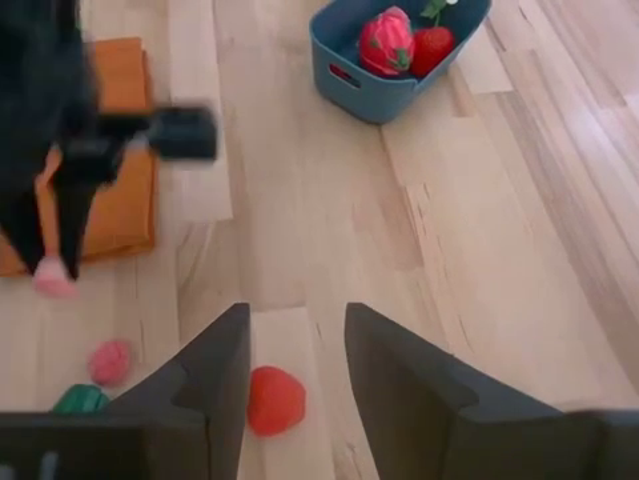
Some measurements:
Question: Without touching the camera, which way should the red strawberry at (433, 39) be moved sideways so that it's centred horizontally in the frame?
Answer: left

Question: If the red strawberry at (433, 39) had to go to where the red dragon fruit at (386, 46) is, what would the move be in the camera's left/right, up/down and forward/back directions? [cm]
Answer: 4.7 cm to the left, 1.5 cm down and 1.9 cm back

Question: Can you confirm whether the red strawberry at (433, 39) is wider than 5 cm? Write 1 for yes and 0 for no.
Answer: 0

